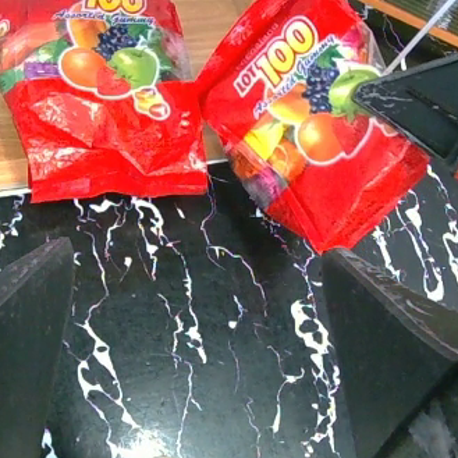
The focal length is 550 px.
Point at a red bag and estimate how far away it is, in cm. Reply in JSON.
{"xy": [319, 163], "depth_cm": 36.1}
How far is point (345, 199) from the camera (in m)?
0.35
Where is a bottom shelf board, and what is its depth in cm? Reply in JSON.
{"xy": [210, 10], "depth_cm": 52.8}
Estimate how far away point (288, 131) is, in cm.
36.9
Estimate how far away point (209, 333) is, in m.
0.40
